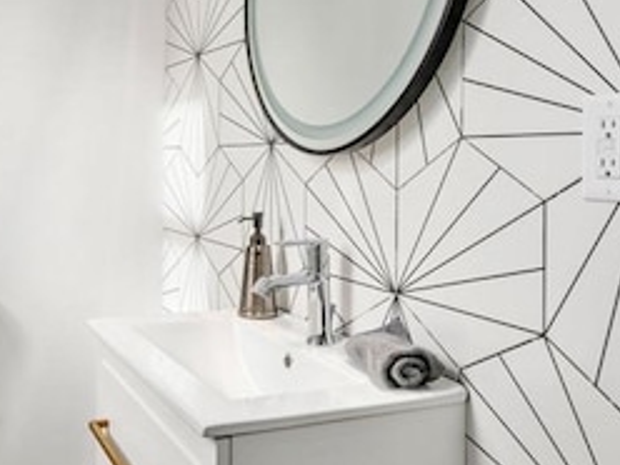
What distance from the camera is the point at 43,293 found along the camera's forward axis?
2.13m

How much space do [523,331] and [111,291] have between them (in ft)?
4.90

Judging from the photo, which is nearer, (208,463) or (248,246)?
(208,463)

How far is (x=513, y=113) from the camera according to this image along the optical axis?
1.03 metres

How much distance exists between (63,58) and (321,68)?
3.43 ft

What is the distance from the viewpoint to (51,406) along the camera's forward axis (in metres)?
2.19

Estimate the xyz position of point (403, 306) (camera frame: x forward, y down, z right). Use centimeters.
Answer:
(126, 12, 15)

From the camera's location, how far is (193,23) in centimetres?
201

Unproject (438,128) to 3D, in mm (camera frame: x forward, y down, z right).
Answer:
(1165, -166, 192)

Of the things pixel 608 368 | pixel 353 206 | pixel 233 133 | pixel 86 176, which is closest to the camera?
pixel 608 368

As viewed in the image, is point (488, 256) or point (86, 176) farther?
point (86, 176)

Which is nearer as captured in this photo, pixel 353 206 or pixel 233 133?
pixel 353 206

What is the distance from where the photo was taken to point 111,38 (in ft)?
7.03

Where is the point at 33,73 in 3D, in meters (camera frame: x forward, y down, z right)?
(2.04, -0.47, -0.82)

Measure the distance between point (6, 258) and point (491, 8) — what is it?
1577 millimetres

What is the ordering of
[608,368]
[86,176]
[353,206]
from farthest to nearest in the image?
[86,176] > [353,206] > [608,368]

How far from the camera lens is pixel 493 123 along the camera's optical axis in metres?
1.06

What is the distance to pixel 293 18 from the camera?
146 cm

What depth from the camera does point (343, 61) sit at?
1328 millimetres

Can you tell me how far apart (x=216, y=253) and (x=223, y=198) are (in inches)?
6.0

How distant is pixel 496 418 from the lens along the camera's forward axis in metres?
1.09

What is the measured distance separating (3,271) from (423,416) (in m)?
1.43

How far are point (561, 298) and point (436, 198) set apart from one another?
0.26 metres
